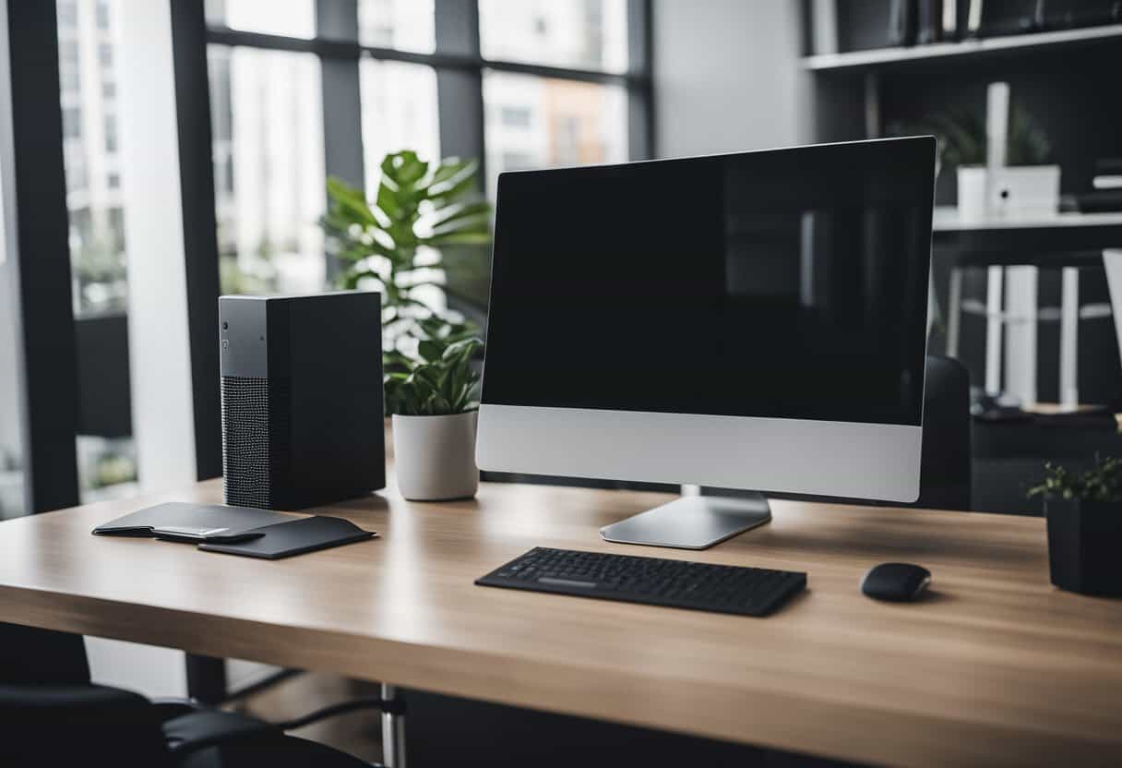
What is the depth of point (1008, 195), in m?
4.086
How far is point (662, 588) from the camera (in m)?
1.255
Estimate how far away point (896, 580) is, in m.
1.216
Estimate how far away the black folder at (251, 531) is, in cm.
157.3
